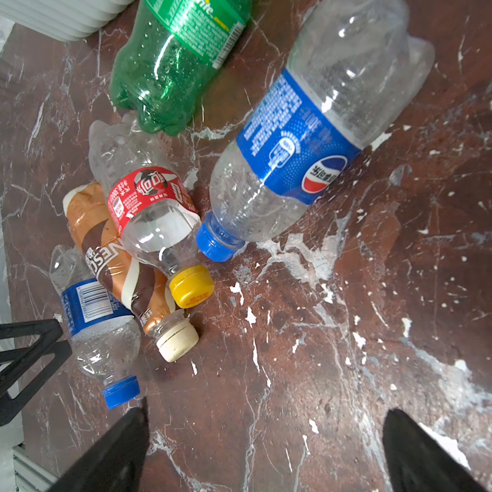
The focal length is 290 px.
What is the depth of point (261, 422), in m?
0.220
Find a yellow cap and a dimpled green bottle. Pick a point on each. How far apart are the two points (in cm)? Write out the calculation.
Yellow cap: at (191, 284), depth ≈ 19.9 cm
Dimpled green bottle: at (185, 34), depth ≈ 18.2 cm
Difference across the image ≈ 15.0 cm
Depth difference = 19.9 − 18.2 = 1.7 cm
Straight-line distance = √(difference across the image² + depth difference²) = √(15.0² + 1.7²) = 15.1 cm
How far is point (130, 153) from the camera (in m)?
0.218
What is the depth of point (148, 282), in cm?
24.2
